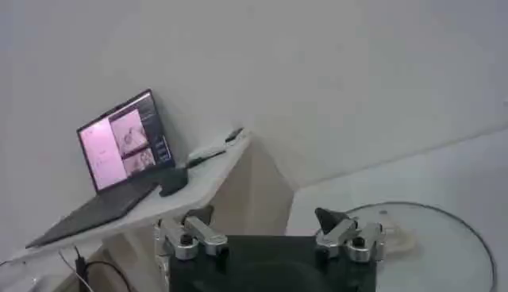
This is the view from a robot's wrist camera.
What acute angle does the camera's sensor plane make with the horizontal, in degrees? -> 75
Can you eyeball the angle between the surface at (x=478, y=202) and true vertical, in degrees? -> 90
